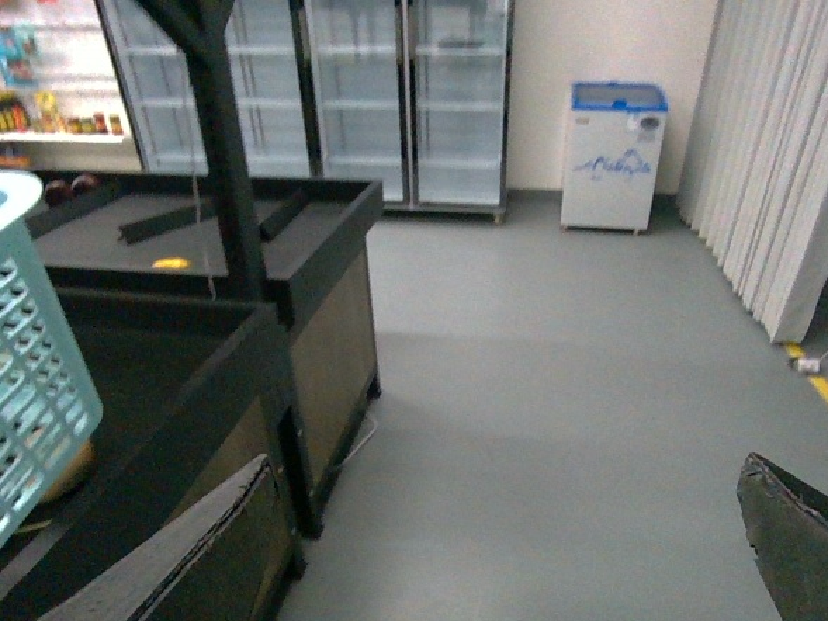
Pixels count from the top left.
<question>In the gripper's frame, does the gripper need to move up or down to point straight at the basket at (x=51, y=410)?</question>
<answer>down</answer>
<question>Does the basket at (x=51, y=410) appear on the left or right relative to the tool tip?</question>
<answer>left</answer>
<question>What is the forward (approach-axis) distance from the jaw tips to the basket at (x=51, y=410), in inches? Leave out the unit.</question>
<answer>9.3</answer>
